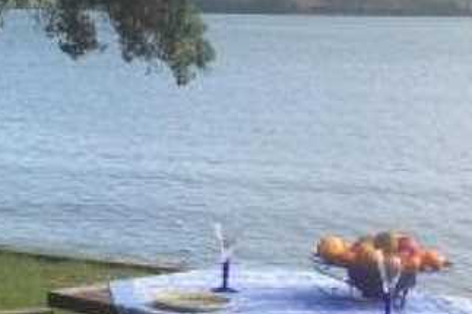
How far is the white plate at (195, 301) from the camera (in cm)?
387.9
